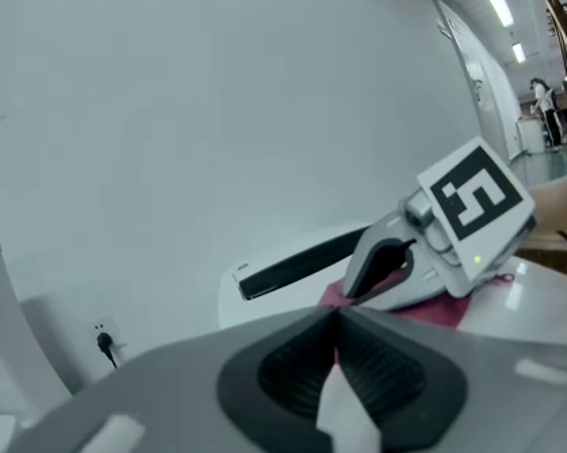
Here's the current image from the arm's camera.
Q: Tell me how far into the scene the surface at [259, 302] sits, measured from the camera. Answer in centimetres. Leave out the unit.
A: 29.0
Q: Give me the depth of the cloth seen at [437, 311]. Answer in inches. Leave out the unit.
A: 5.8
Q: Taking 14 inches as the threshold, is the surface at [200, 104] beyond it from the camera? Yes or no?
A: Yes.
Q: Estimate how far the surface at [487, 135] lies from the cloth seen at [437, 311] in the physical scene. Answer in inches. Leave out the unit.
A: 92.0
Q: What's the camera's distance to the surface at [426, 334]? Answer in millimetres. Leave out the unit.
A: 65
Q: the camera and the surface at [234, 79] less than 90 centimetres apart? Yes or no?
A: Yes.
